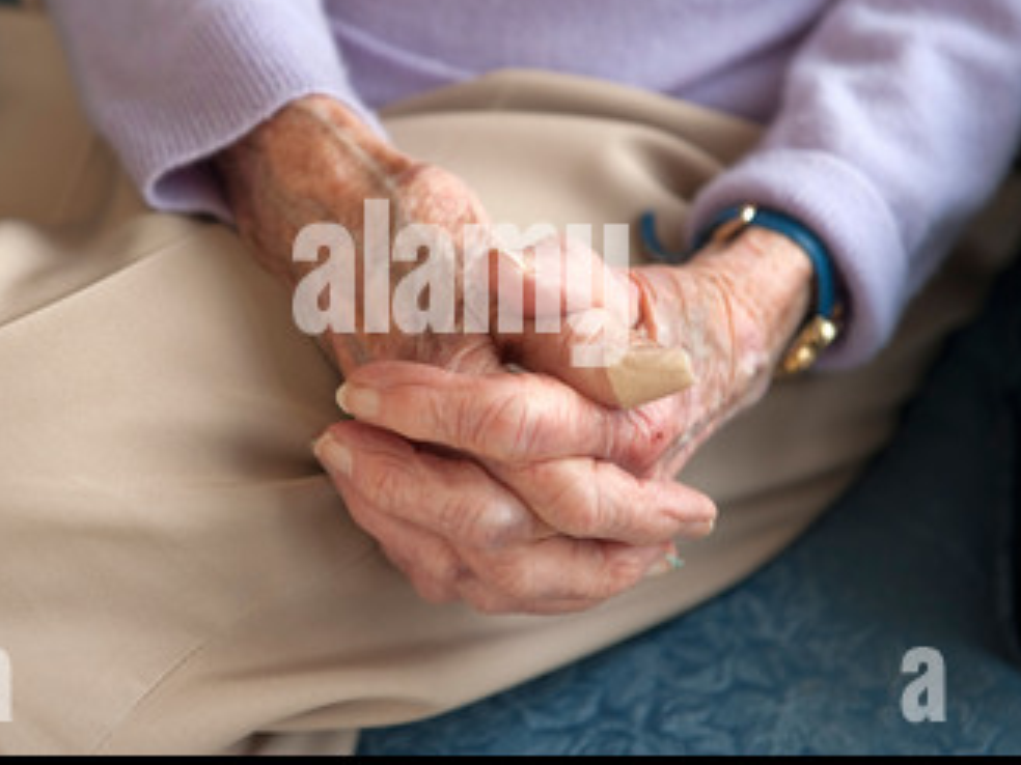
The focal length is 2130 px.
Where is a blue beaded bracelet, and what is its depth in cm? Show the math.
Location: (807, 244)
Opposite edges: (645, 213), (838, 328)
Span in pixels = √((838 - 645)² + (328 - 213)²) = 225 px
Physical span ≈ 8.0 cm
Depth = focal length · physical span / span in pixels = 2130 · 8.0 / 225 = 75.7 cm
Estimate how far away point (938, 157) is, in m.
0.776
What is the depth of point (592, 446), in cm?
66.9
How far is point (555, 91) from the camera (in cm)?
79.9
